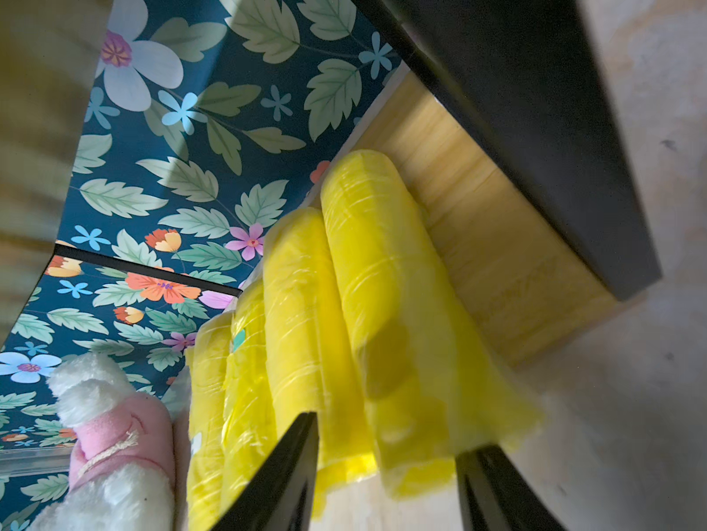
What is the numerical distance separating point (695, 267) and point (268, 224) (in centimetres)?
37.2

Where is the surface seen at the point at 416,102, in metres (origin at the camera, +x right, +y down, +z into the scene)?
(0.045, -0.106, 0.201)

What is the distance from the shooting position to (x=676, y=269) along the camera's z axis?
8.7 cm

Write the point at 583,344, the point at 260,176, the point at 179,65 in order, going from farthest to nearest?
the point at 260,176 > the point at 179,65 > the point at 583,344

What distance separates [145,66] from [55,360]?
47.5cm

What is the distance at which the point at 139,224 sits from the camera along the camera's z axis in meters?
0.36

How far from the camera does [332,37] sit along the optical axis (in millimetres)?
254

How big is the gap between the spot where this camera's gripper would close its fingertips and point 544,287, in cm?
7.5

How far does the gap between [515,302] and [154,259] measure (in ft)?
1.39

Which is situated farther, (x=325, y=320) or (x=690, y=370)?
(x=325, y=320)

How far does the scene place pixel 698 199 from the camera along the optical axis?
8.6cm

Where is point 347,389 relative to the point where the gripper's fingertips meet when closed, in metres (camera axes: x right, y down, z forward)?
(-0.015, -0.002, 0.028)

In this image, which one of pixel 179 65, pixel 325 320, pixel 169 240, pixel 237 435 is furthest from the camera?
pixel 169 240

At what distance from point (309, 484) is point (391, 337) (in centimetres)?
4.4

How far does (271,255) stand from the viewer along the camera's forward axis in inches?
7.39

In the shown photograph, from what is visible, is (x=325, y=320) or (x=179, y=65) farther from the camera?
(x=179, y=65)

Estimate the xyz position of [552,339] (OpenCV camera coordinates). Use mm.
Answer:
(75, 26, 107)

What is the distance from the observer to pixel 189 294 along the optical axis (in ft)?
1.49

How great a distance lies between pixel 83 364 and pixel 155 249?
0.694ft

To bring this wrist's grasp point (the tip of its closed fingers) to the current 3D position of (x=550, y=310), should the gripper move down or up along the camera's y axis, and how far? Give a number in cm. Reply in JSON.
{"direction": "up", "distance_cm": 3.3}

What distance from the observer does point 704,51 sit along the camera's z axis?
94mm

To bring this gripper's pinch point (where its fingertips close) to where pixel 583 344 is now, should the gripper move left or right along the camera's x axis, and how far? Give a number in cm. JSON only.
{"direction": "right", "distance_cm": 7.0}

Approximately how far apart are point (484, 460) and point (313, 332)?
8.6 cm

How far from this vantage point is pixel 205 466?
192 mm

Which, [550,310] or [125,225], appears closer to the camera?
[550,310]

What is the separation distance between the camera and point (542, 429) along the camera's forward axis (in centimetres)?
10.4

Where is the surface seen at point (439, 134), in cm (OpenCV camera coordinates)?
(5.2, -7.3, 17.3)
